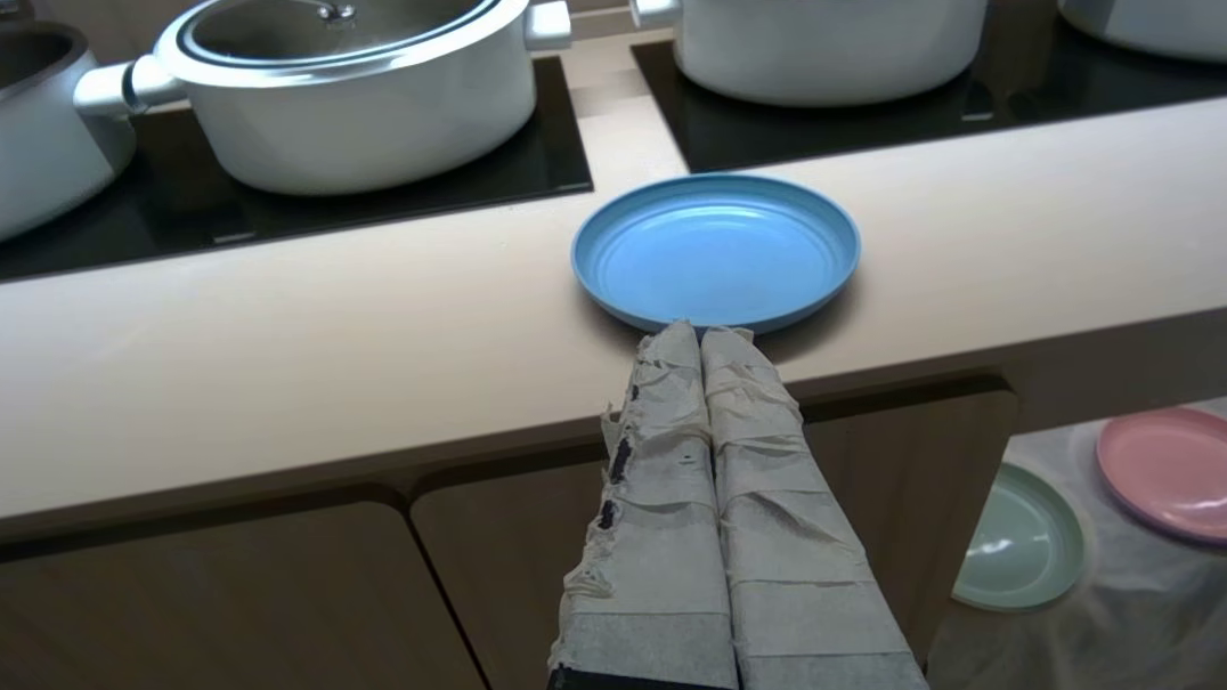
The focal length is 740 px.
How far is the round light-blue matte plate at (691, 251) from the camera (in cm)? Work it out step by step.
True span ~ 19.8 cm
Endpoints: (572, 249), (859, 255)
Span in the image = sqrt((859 - 572)**2 + (255 - 249)**2) = 287 px
Depth = focal length * true span / span in the image = 740 * 19.8 / 287 = 51.1 cm
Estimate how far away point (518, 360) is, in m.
0.479
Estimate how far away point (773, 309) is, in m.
0.484
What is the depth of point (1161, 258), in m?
0.505
